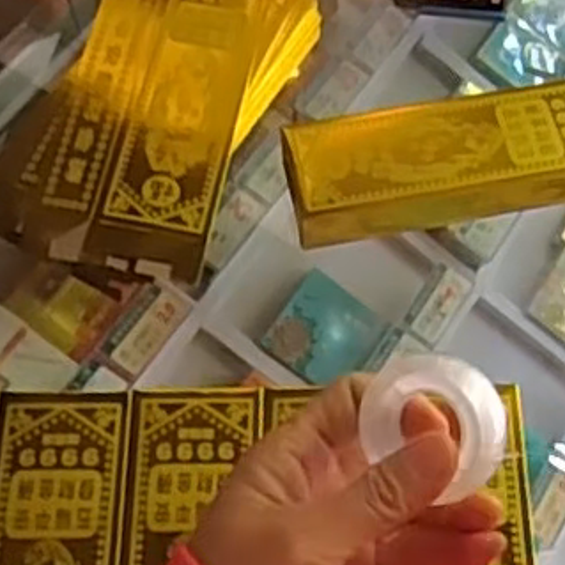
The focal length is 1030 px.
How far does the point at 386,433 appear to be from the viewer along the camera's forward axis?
0.349 m

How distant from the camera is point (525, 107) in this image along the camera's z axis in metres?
0.592

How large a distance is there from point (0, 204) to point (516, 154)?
29.0 centimetres

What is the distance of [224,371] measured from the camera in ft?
2.166

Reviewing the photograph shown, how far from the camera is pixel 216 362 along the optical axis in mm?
661

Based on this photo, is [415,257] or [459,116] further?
[415,257]

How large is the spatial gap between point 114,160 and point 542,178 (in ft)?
0.794

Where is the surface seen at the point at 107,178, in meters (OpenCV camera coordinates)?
(-0.097, -0.058, 0.583)

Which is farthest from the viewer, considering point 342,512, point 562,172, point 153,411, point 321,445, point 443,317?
point 443,317

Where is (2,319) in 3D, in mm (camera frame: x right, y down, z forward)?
(-162, 21, 620)

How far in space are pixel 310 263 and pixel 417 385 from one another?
34.7 centimetres

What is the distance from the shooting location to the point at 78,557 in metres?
0.491

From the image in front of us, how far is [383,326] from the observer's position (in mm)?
667

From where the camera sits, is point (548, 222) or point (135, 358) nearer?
point (135, 358)

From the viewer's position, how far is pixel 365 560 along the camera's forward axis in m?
0.357

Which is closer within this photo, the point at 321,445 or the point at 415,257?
the point at 321,445

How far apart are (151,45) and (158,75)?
0.023m

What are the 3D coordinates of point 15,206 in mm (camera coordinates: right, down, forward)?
(-146, -42, 582)

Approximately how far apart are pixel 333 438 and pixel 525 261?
1.311 ft

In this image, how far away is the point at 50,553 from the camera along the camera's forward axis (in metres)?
0.493

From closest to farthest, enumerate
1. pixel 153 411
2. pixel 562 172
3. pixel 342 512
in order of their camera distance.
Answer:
pixel 342 512
pixel 153 411
pixel 562 172

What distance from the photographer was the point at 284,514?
32.5cm

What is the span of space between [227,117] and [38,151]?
10.7 cm
